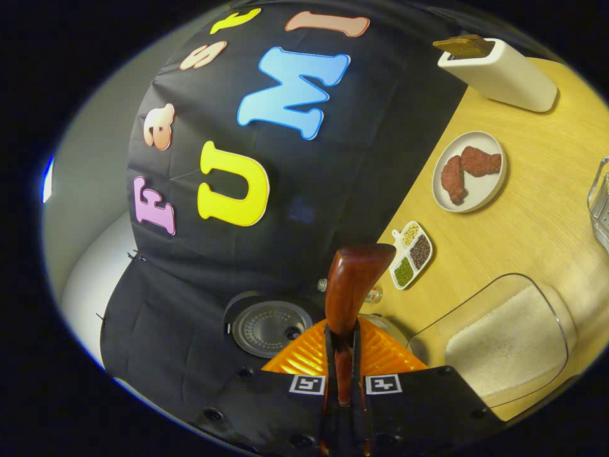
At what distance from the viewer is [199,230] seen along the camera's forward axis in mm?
814

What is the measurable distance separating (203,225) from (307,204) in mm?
465

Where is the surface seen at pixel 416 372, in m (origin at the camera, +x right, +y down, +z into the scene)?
(0.042, 0.069, 0.054)

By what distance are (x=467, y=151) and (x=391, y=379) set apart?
489 millimetres

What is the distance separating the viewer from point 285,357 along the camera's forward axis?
0.086 metres

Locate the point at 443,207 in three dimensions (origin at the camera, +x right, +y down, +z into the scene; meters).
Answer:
(0.294, -0.054, 0.358)

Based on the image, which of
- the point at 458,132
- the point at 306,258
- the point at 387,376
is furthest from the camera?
the point at 306,258

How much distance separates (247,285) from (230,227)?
0.347 m

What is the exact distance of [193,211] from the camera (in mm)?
775

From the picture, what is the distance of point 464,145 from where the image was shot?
323mm

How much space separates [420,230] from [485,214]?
191 millimetres

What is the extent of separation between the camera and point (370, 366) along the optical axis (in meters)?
0.072

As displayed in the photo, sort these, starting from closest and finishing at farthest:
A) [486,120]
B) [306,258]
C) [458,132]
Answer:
[486,120], [458,132], [306,258]

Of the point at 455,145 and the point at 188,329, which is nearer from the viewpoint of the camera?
the point at 455,145

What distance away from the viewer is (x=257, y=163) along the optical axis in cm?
65.3

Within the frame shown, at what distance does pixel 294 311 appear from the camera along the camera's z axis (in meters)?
0.432

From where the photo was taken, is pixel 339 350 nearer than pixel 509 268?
Yes

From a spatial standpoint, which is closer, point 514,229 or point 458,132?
point 514,229

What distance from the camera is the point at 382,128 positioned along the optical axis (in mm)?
513

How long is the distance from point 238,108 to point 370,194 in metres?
0.578

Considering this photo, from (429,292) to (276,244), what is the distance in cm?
59.9

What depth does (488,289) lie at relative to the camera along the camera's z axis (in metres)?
0.209

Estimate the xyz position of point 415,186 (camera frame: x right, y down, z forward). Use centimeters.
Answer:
(34.3, -15.2, 55.6)
